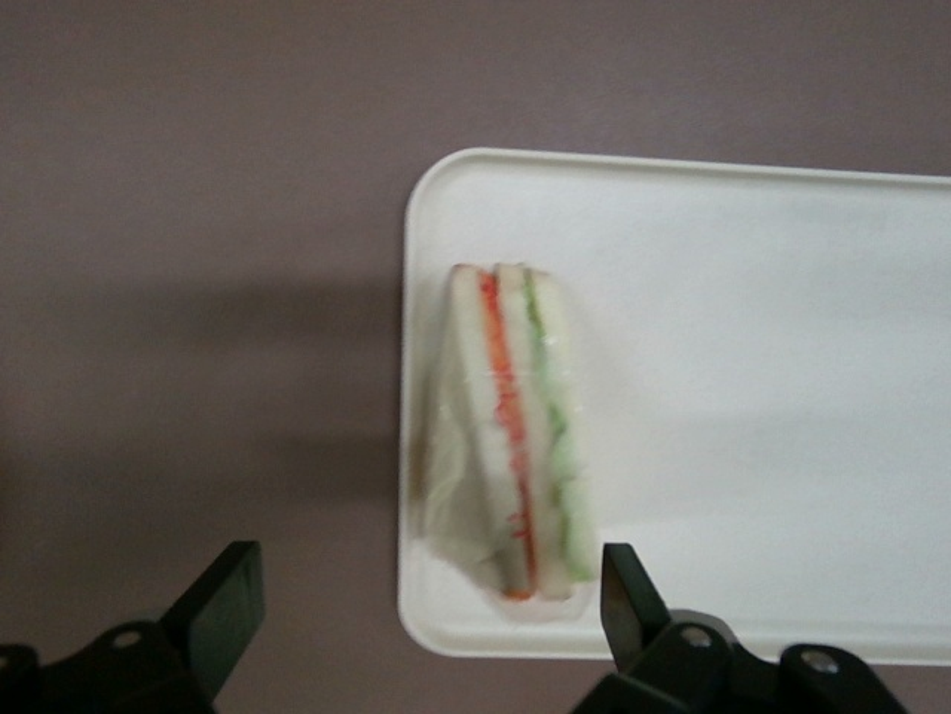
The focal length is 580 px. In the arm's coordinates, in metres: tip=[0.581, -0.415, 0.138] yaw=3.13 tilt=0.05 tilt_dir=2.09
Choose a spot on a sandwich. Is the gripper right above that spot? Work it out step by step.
Sandwich: pixel (513, 432)
Spot straight below the gripper: (445, 437)
Error right in the picture ≈ 0.028 m
Error up in the picture ≈ 0.010 m
Picture right, in the arm's axes = (cos(yaw), sin(yaw)) = (cos(3.13), sin(3.13)) = (-1.000, 0.012)
Picture up, in the arm's axes = (-sin(yaw), cos(yaw)) = (-0.012, -1.000)
Move = error right × picture right + error up × picture up = 0.028 × (-1.000, 0.012) + 0.010 × (-0.012, -1.000) = (-0.028, -0.010) m
Target = tip + move = (0.581, -0.415) + (-0.028, -0.010) = (0.553, -0.425) m
Length of the move = √((-0.028)² + (-0.010)²) = 0.030 m
Lined up (within 0.02 m)? 0.030 ≥ 0.02, so no
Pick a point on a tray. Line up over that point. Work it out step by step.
Tray: pixel (743, 372)
Spot straight below the gripper: (445, 437)
Error right in the picture ≈ 0.154 m
Error up in the picture ≈ 0.018 m
Picture right, in the arm's axes = (cos(yaw), sin(yaw)) = (cos(3.13), sin(3.13)) = (-1.000, 0.012)
Picture up, in the arm's axes = (-sin(yaw), cos(yaw)) = (-0.012, -1.000)
Move = error right × picture right + error up × picture up = 0.154 × (-1.000, 0.012) + 0.018 × (-0.012, -1.000) = (-0.154, -0.016) m
Target = tip + move = (0.581, -0.415) + (-0.154, -0.016) = (0.427, -0.431) m
Length of the move = √((-0.154)² + (-0.016)²) = 0.155 m
Lined up before moving (within 0.02 m)? 0.155 ≥ 0.02, so no
